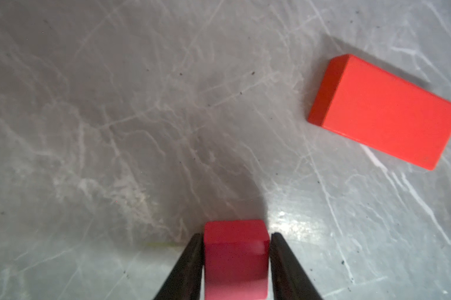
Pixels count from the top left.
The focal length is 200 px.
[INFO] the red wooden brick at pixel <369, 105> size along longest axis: 62 mm.
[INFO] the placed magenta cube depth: 86 mm.
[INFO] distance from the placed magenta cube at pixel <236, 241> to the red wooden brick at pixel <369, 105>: 78 mm.
